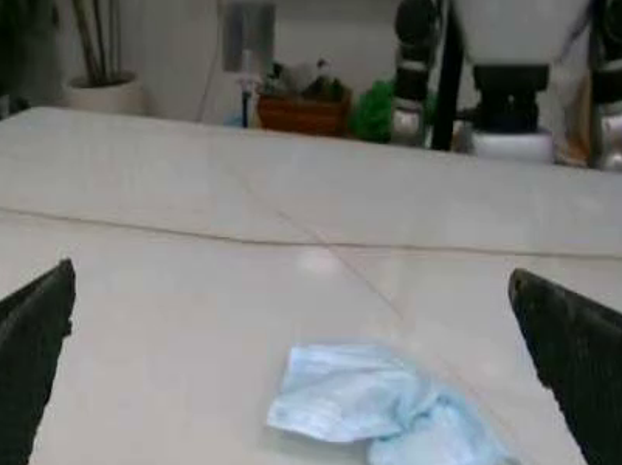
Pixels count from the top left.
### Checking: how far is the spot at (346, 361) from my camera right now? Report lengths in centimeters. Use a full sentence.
The spot at (346, 361) lies at roughly 35.8cm from the camera.

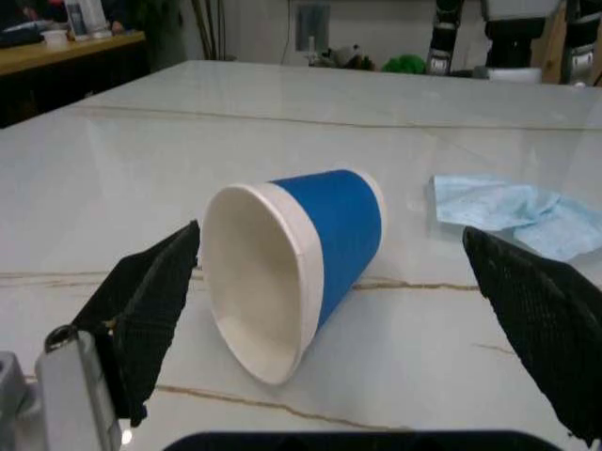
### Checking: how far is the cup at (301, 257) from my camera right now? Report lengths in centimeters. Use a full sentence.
The cup at (301, 257) lies at roughly 13.9cm from the camera.

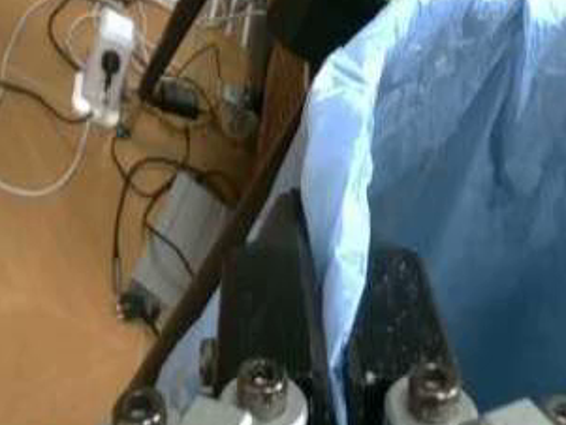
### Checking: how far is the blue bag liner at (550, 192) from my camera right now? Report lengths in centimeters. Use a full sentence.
The blue bag liner at (550, 192) lies at roughly 18.7cm from the camera.

